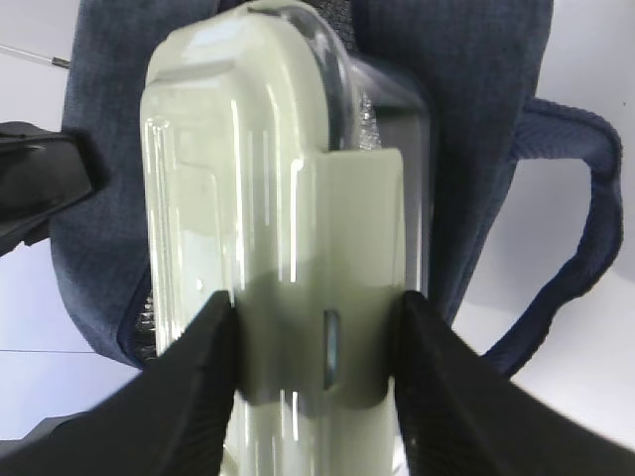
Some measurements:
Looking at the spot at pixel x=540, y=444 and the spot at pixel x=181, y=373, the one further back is the spot at pixel x=181, y=373.
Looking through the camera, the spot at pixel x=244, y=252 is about 106mm away.
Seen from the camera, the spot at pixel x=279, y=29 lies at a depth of 98mm.
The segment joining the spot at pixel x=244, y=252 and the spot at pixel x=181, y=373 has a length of 31mm.
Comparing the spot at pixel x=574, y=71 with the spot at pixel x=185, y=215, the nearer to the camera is the spot at pixel x=185, y=215.
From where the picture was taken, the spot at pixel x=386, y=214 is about 102mm away.
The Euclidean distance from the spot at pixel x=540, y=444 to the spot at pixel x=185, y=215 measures 107mm.
